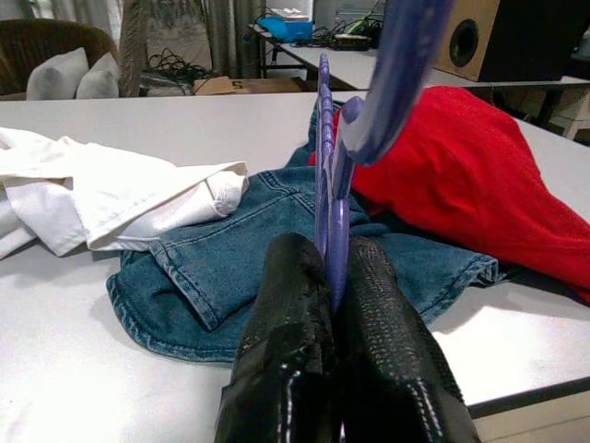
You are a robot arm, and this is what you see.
Say the depth of the spot at x=75, y=68. A rough figure will do. Say it as you would aloud.
One hundred thirty-two centimetres.
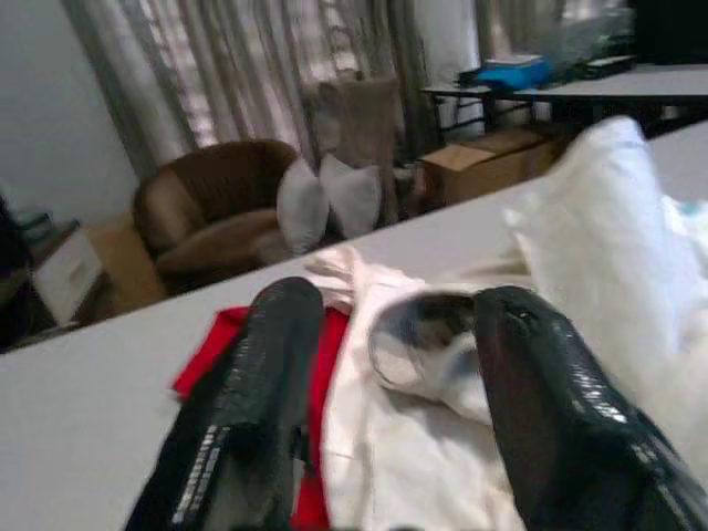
Say the depth of the spot at x=339, y=503. A rough figure will do. Say it as you would aloud.
Twenty-two centimetres.
